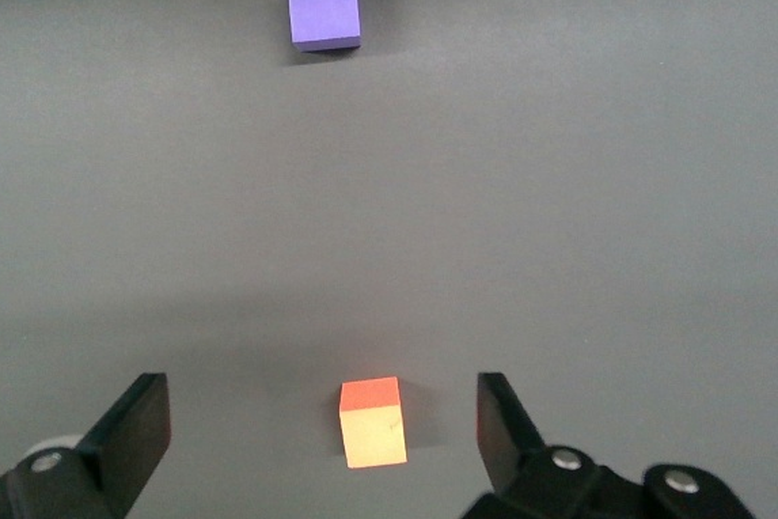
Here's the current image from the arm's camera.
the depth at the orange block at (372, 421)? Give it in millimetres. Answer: Somewhere near 516 millimetres.
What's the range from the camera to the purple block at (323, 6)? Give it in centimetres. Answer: Estimated at 46.0 centimetres.
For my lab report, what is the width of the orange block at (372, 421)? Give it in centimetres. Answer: The orange block at (372, 421): about 6.2 centimetres.
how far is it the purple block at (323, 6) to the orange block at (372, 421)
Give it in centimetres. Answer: approx 39.4 centimetres
